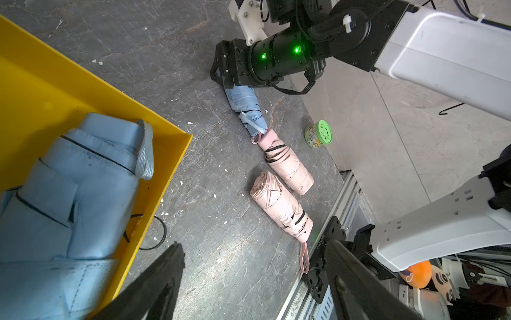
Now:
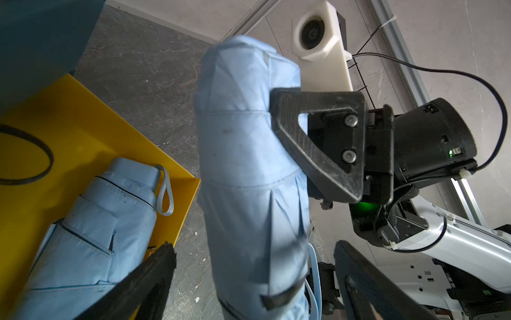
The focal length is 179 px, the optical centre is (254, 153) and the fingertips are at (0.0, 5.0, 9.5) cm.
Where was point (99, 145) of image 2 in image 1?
[72, 101]
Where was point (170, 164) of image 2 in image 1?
[153, 118]
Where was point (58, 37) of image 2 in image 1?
out of view
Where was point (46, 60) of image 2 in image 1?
out of view
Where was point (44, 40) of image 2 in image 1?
out of view
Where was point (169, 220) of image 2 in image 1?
[158, 185]
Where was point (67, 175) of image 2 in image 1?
[33, 136]
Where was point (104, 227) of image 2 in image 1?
[61, 195]
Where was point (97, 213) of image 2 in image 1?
[51, 178]
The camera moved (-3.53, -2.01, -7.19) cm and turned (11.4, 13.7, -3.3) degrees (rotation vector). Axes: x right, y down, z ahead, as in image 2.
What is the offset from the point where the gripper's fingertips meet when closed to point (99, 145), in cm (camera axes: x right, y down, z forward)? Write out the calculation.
In image 1: (72, 101)
Lens distortion: small
Corrected for the turn = (72, 101) rotated by (-11.4, -13.7, 3.3) degrees = (-26, 112)
Disparity in x = -26 - 99 = -125 px
Pixels from centre = -26 - 254 = -280 px
Depth = (focal length × move right - pixels from centre × move ahead) / disparity = (179 × (-3.53) - (-280) × (-7.19)) / (-125) = (-631.87 - 2013.2) / (-125) = -2645.07 / (-125) = 21.2 cm
Right of the camera ≈ -18.5 cm
Down from the camera ≈ -0.8 cm
Offset = (right, down, depth) - fingertips = (-18.5, -0.8, 21.2) - (0.0, 5.0, 9.5) = (-18.5, -5.8, 11.7) cm
Would the fingertips close on that exact spot? no
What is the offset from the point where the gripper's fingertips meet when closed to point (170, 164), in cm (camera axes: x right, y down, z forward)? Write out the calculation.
In image 1: (153, 118)
Lens distortion: small
Corrected for the turn = (153, 118) rotated by (-11.4, -13.7, 3.3) degrees = (92, 143)
Disparity in x = 92 - 170 = -78 px
Pixels from centre = 92 - 254 = -162 px
Depth = (focal length × move right - pixels from centre × move ahead) / disparity = (179 × (-3.53) - (-162) × (-7.19)) / (-78) = (-631.87 - 1164.78) / (-78) = -1796.65 / (-78) = 23.0 cm
Right of the camera = (x - centre x) × depth / focal length = (170 - 254) × 23.0 / 179 = -10.8 cm
Down from the camera = (y - centre y) × depth / focal length = (164 - 153) × 23.0 / 179 = 1.4 cm
Offset = (right, down, depth) - fingertips = (-10.8, 1.4, 23.0) - (0.0, 5.0, 9.5) = (-10.8, -3.6, 13.5) cm
Would the fingertips close on that exact spot? no
